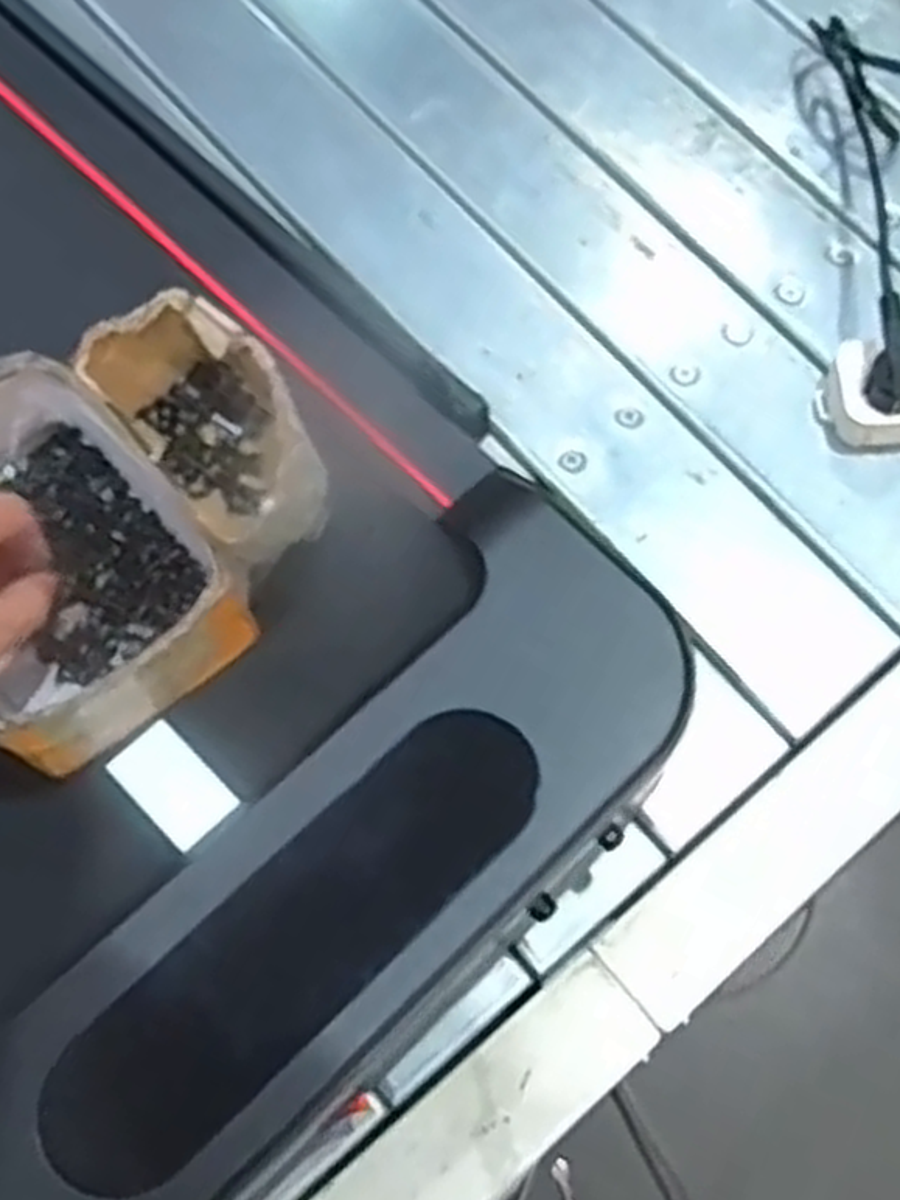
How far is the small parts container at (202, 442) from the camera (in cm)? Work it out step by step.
Endpoints: (131, 311), (315, 536)
Real size ≈ 15.6 cm
Size in pixels = sqrt((315 - 131)^2 + (536 - 311)^2) = 291 px
Focal length ≈ 1170 px
Distance = focal length * real size / size in pixels = 1170 * 15.6 / 291 = 62.7 cm
